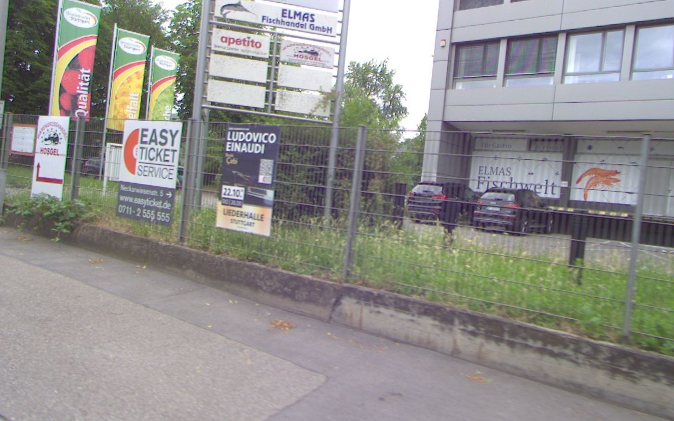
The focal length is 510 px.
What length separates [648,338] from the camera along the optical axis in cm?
382

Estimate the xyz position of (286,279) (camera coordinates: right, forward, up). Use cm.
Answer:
(-53, 532, -69)

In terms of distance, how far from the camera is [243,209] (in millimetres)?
5966

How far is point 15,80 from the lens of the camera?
3105cm

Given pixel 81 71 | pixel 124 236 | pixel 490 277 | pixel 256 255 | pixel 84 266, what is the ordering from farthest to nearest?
pixel 81 71 > pixel 124 236 > pixel 84 266 > pixel 256 255 > pixel 490 277

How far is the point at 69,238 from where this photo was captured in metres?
7.57

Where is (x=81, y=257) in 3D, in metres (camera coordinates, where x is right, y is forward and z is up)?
(-3.37, 6.88, -0.60)

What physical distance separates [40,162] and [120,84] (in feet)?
64.2

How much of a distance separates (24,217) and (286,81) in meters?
4.22

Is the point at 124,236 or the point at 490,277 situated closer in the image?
the point at 490,277

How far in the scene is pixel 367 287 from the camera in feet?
16.6

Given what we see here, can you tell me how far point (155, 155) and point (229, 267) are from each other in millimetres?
2003

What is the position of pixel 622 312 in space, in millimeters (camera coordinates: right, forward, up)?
(2444, 4307, -840)

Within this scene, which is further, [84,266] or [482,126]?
[482,126]

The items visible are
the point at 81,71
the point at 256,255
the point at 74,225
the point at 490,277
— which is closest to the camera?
the point at 490,277

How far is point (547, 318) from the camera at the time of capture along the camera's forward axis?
13.9 feet

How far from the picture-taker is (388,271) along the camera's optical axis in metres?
4.95

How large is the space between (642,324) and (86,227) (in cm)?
675

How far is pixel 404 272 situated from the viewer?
524cm

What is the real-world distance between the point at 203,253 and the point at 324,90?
3.11 meters

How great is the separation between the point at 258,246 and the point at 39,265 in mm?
2626

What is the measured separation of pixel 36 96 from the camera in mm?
30918

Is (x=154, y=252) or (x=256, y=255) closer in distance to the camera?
(x=256, y=255)
